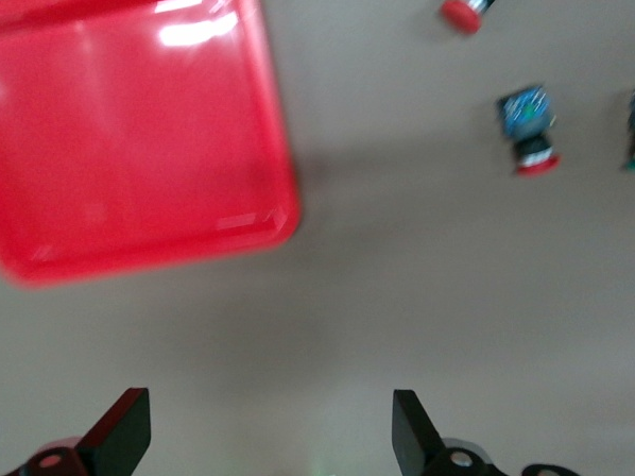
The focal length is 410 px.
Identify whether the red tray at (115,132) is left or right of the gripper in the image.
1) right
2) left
2
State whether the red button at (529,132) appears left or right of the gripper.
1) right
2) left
1
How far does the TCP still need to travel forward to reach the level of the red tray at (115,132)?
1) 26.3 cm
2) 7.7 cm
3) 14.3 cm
1
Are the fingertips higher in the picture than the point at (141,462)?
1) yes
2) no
1
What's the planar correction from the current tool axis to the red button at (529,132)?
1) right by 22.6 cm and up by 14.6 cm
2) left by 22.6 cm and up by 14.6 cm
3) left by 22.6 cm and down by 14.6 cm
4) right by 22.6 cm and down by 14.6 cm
1
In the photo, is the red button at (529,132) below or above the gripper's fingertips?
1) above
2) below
1
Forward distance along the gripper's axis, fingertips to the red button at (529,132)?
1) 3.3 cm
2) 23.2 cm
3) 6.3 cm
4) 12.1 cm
2
